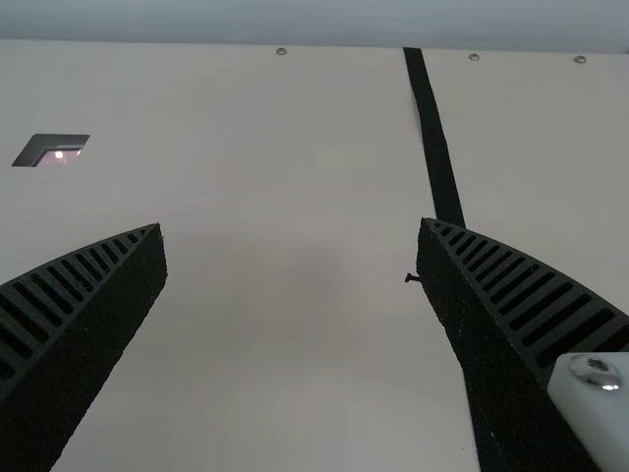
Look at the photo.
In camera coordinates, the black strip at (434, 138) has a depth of 42.0 centimeters.
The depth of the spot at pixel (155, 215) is 35.4 centimeters.
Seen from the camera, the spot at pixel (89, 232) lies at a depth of 34.3 centimeters.
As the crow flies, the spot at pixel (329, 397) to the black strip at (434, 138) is 29.4 centimeters.
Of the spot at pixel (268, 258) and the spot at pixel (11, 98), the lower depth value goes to the spot at pixel (268, 258).
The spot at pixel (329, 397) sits 26.0 centimeters from the camera.
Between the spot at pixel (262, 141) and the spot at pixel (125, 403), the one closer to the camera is the spot at pixel (125, 403).
